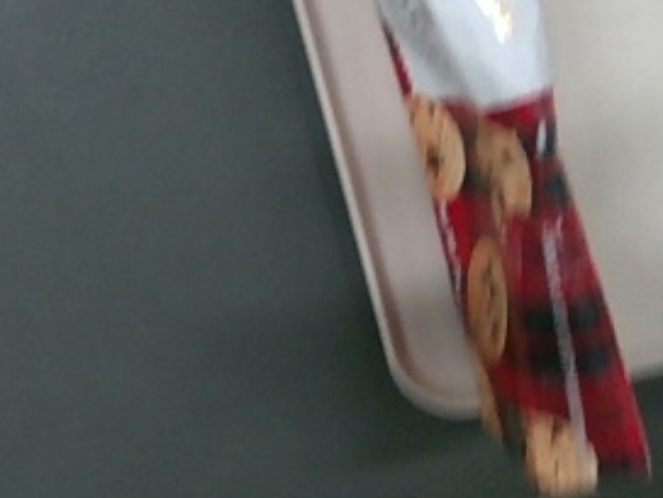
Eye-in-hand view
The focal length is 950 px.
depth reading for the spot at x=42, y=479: 44.1 cm
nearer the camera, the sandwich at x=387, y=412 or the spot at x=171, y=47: sandwich not found
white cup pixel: white cup not found
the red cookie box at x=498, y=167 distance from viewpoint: 34.4 cm
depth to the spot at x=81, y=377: 43.1 cm
